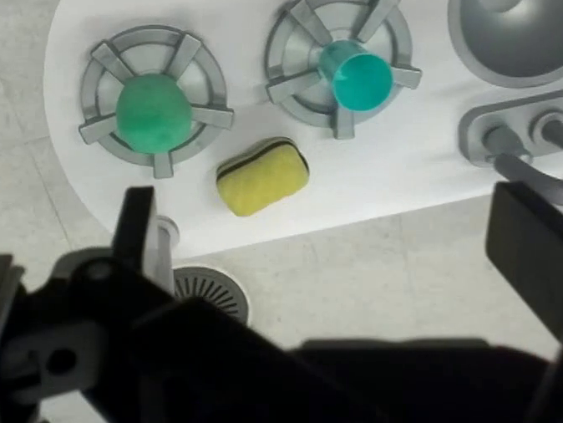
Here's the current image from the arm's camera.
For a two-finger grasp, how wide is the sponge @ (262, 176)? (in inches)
2.1 in
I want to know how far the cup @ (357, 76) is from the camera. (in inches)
18.6 in
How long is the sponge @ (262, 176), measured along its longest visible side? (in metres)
0.085 m
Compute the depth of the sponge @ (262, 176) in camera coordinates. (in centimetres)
56.1 cm
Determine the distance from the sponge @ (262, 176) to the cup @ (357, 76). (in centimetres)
13.7 cm
